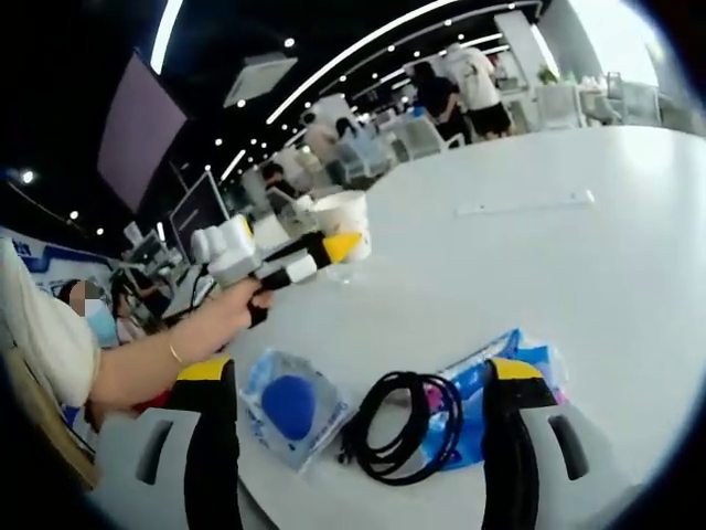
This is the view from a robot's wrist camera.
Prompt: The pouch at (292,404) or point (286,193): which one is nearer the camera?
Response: pouch at (292,404)

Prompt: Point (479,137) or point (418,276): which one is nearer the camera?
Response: point (418,276)

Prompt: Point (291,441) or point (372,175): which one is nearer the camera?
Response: point (291,441)

